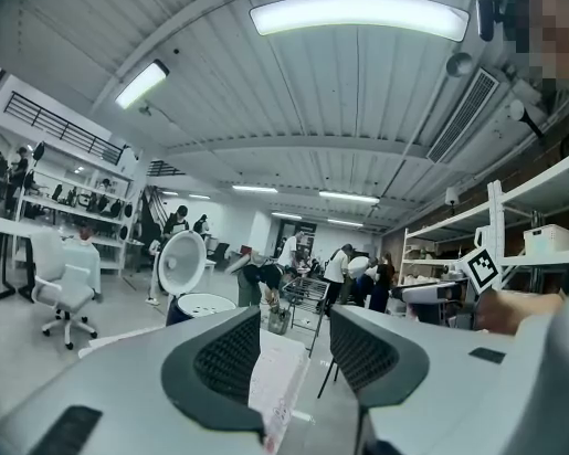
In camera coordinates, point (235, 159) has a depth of 355 cm.
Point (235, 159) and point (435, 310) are 397 cm apart.
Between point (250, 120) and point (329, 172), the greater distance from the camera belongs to point (329, 172).
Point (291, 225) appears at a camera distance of 488 cm.
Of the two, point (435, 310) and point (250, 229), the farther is point (250, 229).
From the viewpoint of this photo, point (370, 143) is 200 cm away.
